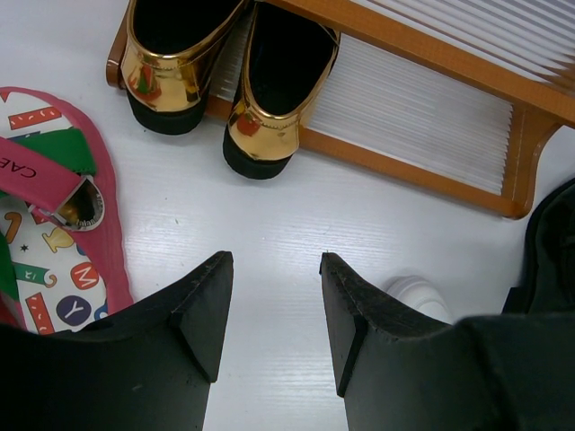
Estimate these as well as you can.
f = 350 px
1. Suppose the image is rotated so its right edge becomes the top edge. Would the white sneaker be below or above the gold loafer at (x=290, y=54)?
Above
2. Suppose a light puff of air blows the white sneaker slightly toward the camera's left. Do the white sneaker and the gold loafer end up closer together or further apart?
Closer together
